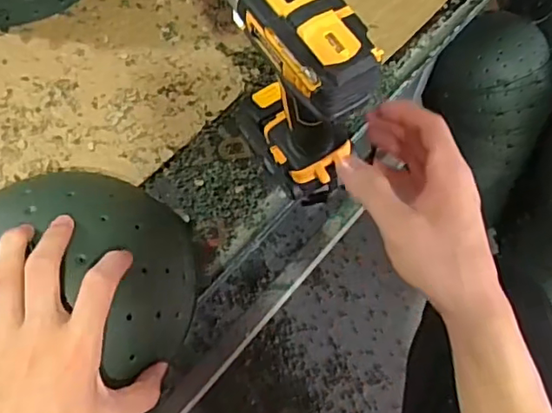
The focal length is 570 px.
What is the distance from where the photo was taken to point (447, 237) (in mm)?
349

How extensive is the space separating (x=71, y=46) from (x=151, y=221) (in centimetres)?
25.8

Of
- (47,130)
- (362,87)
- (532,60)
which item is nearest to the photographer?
(362,87)

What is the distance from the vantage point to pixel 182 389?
1072 millimetres

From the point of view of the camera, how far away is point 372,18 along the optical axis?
24.73 inches

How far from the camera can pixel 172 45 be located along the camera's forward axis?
596 mm

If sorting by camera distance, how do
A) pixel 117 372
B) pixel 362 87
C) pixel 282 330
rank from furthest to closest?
1. pixel 282 330
2. pixel 117 372
3. pixel 362 87

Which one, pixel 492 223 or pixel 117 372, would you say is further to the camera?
pixel 492 223

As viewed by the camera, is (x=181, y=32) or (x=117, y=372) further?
(x=181, y=32)

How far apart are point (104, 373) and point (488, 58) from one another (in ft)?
2.913

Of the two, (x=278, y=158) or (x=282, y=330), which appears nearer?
(x=278, y=158)

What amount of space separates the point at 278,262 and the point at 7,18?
824mm

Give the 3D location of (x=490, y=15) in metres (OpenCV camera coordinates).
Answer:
(0.390, -0.348, 1.004)

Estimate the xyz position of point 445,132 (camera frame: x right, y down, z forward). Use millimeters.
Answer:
(117, -51, 389)

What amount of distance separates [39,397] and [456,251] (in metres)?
0.261

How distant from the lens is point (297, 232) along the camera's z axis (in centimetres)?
131.2

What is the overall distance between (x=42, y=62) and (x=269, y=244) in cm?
80.3

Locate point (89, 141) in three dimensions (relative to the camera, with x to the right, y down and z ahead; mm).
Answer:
(-177, -62, 548)

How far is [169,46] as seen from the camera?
23.48 inches

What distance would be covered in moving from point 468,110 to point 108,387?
0.868 m

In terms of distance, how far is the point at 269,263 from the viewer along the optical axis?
129.9 centimetres

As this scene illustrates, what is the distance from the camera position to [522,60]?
0.998 metres

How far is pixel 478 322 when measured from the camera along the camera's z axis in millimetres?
348
